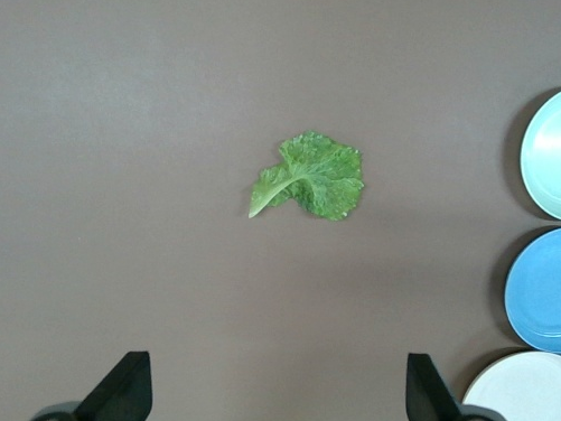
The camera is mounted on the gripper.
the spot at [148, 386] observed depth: 6.0 in
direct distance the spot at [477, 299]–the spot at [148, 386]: 24.2 in
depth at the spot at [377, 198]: 24.7 in
